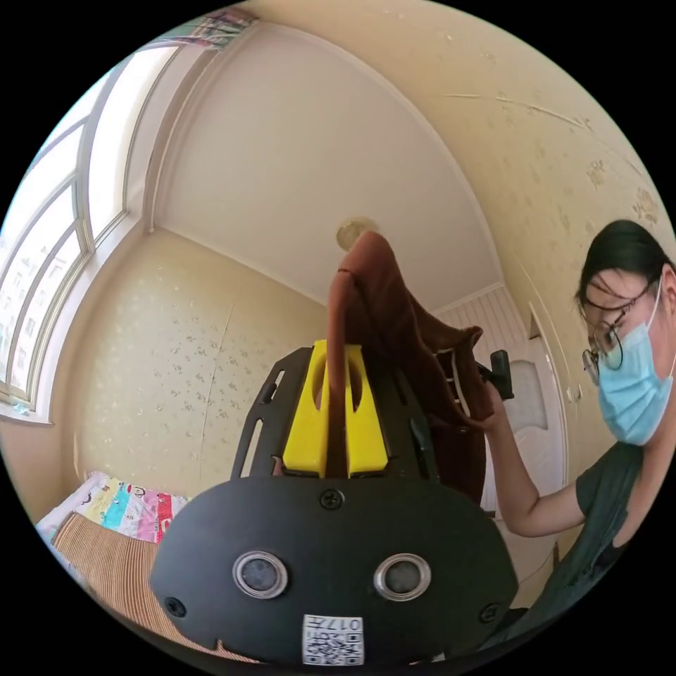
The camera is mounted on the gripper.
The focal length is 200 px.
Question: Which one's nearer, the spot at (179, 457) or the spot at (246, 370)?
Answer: spot at (179, 457)

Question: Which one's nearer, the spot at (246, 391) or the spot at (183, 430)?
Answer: spot at (183, 430)

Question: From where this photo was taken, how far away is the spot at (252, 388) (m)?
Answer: 2.23

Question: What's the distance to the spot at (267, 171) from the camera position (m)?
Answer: 1.62

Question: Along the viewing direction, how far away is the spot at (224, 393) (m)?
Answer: 2.00

